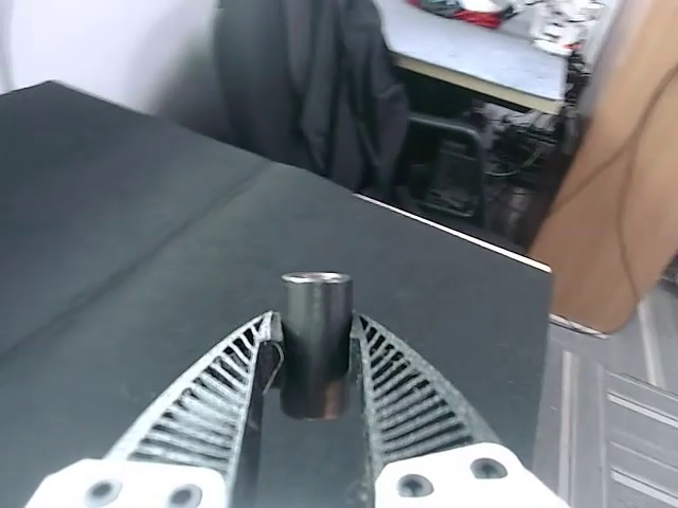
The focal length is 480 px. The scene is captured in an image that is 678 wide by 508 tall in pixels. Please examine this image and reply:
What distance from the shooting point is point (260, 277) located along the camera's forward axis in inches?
14.46

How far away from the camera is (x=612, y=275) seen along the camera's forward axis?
125.3 cm

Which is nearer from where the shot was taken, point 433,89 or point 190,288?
point 190,288

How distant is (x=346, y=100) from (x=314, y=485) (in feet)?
2.167

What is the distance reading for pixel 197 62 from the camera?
742 mm

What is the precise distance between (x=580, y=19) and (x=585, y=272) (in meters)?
0.629

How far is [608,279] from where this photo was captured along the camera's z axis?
4.155ft

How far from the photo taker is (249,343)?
4.60 inches

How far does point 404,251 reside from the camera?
417 millimetres

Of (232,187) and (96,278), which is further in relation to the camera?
(232,187)

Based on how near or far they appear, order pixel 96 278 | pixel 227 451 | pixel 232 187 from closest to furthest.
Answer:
pixel 227 451 < pixel 96 278 < pixel 232 187

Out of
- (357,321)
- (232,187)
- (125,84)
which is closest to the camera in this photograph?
(357,321)

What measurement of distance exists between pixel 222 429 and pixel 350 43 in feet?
2.462

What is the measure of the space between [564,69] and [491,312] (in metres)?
0.861

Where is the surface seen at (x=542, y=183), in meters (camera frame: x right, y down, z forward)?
(0.592, -0.177, 1.365)

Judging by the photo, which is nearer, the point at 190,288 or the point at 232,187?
the point at 190,288

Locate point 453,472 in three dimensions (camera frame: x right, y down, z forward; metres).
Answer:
(0.019, 0.035, 0.075)

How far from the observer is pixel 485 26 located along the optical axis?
120.3 cm

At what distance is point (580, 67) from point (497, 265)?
1.072 meters

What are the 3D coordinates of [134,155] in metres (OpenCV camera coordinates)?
(-0.193, -0.088, 0.467)

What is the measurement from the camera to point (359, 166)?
0.883 m

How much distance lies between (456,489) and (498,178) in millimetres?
1618

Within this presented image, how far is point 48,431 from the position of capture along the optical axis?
0.257 meters
